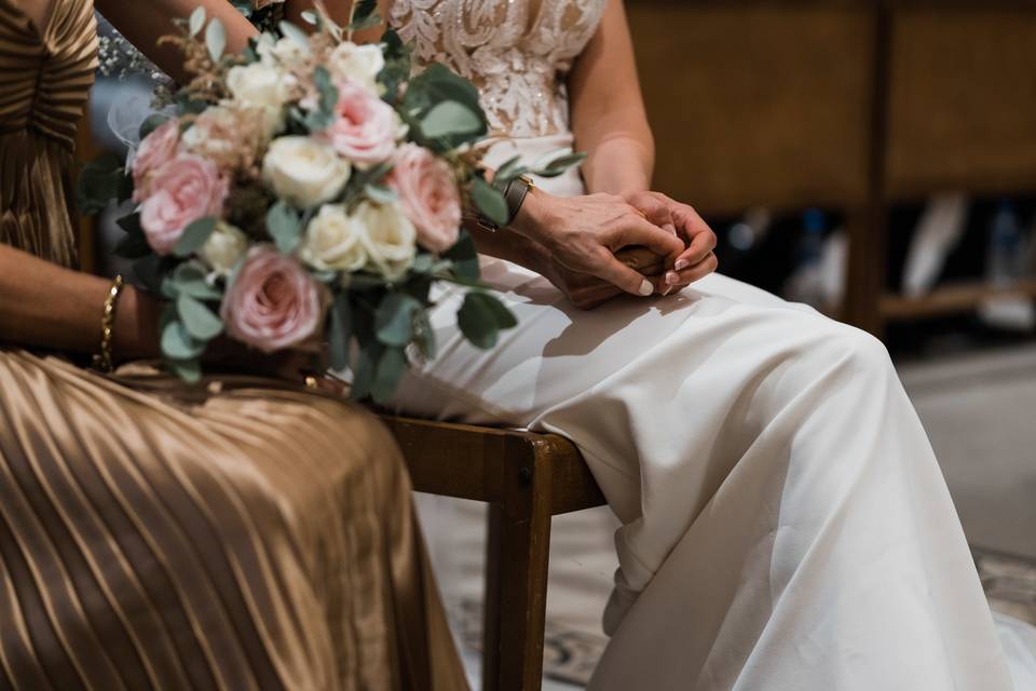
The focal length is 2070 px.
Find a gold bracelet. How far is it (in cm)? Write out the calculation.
Pixel: (108, 326)
Edge pixels: (100, 370), (118, 275)
Apparent span = √((118 - 100)² + (370 - 275)²) = 97 px
Actual span ≈ 6.5 cm
Distance from the camera = focal length × actual span / apparent span = 2070 × 6.5 / 97 = 138.7 cm
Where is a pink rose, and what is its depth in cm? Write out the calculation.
Pixel: (271, 302)
Edge pixels: (264, 245), (277, 350)
Apparent span = √((277 - 264)² + (350 - 245)²) = 106 px
Actual span ≈ 6.6 cm
Distance from the camera = focal length × actual span / apparent span = 2070 × 6.6 / 106 = 128.9 cm
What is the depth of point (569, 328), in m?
1.60
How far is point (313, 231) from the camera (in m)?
1.28
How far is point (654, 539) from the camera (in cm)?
159.5
